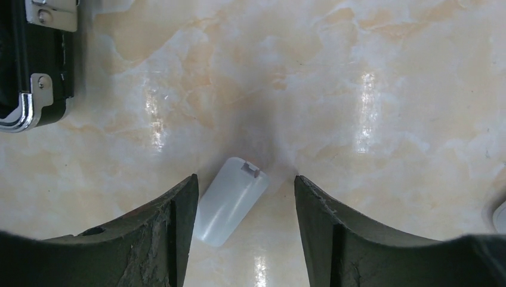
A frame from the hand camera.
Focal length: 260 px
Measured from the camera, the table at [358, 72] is 0.13 metres away.
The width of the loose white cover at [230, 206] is 0.03 metres.
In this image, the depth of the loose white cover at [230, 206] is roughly 0.15 metres.
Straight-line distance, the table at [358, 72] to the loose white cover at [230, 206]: 0.10 metres.
